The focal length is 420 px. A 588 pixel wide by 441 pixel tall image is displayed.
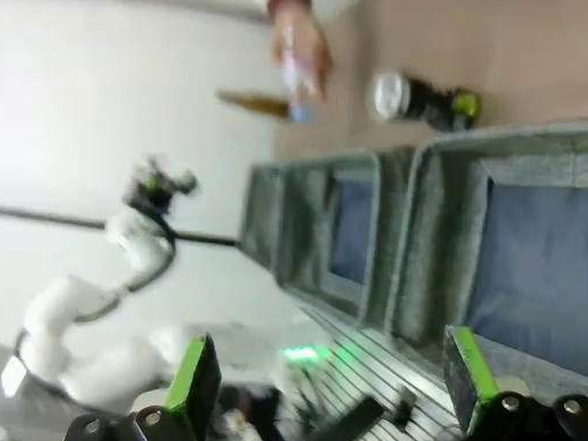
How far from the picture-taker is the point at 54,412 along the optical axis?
2861mm

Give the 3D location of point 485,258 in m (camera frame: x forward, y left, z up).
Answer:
(0.401, -0.196, -0.039)

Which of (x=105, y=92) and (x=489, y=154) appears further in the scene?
(x=105, y=92)

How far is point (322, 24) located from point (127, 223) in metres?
0.667

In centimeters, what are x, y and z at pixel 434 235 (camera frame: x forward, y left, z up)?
(41.0, -14.2, -1.5)

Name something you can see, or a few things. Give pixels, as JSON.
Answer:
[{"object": "basket", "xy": [548, 145]}]

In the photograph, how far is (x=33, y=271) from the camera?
56.80 inches

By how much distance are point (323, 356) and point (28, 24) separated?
1598 mm

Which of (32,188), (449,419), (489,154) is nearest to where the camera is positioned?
(489,154)

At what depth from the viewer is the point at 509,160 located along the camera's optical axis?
375mm

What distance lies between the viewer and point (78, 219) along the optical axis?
1385 mm

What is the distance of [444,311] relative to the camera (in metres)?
0.422

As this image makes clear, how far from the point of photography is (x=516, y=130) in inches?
11.49

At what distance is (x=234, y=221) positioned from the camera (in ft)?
5.148

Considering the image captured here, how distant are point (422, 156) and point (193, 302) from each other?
1395 millimetres

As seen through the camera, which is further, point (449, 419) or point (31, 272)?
point (31, 272)

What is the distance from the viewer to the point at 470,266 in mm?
415

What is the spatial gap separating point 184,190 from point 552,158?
2.653 ft
